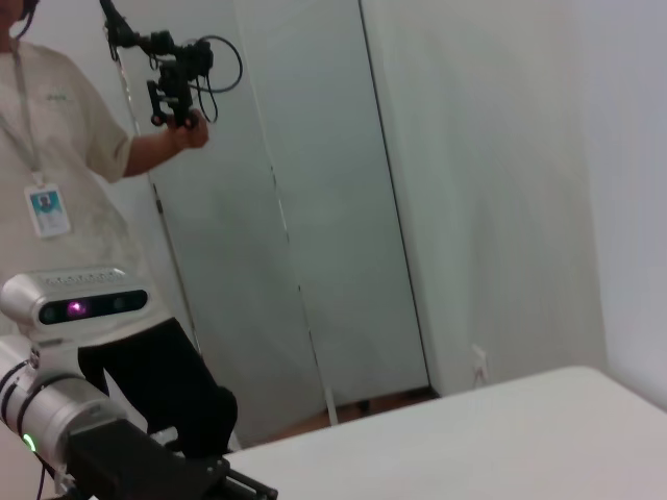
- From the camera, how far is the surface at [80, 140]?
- 1.2 m
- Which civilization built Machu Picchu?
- Machu Picchu was built by the Inca.
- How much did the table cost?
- I can't tell the table's price from a photo.
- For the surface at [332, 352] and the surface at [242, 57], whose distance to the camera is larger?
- the surface at [332, 352]
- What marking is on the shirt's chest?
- A small line of lettering
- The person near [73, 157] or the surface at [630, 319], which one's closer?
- the surface at [630, 319]
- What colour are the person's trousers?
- The trousers are black.
